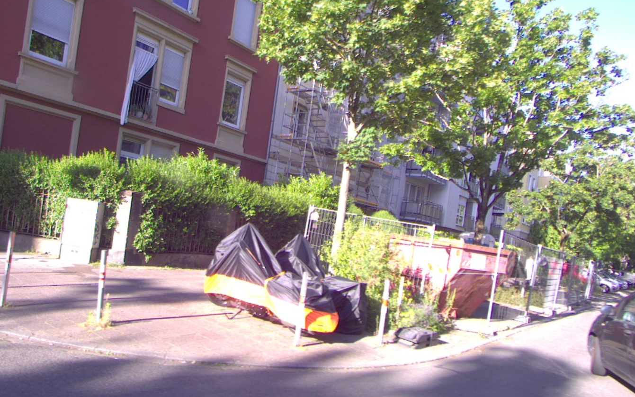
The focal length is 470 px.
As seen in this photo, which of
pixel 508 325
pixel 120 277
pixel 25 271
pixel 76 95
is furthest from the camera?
pixel 76 95

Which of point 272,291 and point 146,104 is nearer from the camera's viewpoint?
point 272,291

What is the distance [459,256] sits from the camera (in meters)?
10.1

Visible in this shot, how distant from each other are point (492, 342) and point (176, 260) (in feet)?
23.6

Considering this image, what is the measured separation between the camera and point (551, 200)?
32.4 meters

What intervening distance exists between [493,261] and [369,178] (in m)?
17.2

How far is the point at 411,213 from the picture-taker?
30.7m

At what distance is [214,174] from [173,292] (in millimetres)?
5176

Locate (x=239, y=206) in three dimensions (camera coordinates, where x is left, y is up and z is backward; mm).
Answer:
(2158, -210, -12769)

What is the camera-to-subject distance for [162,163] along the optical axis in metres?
13.2

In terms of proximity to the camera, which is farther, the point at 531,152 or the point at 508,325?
the point at 531,152

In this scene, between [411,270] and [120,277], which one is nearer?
[120,277]

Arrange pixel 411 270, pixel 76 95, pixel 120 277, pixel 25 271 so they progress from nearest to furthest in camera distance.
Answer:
pixel 25 271 → pixel 120 277 → pixel 411 270 → pixel 76 95

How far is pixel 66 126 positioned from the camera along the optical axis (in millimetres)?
13090

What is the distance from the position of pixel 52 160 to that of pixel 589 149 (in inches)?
1255

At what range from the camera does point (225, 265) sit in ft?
23.9

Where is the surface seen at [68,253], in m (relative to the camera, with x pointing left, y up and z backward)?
(5.43, -1.15, -9.71)

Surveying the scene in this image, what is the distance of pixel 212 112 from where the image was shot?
1752cm

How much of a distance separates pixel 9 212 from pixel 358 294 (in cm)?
891

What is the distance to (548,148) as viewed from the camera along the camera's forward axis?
57.0 ft

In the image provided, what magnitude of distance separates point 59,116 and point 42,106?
1.68ft

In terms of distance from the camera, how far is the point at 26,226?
1038cm

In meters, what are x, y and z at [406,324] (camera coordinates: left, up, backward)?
(-1.55, -2.17, -8.37)
